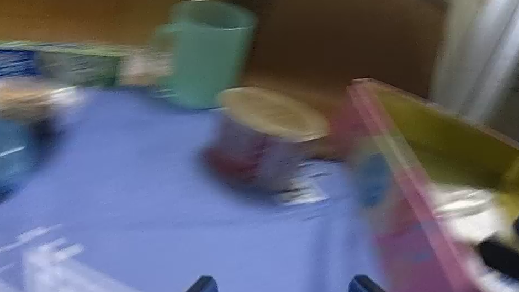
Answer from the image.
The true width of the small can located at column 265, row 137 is 0.074 metres.
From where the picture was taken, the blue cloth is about 0.270 metres away.
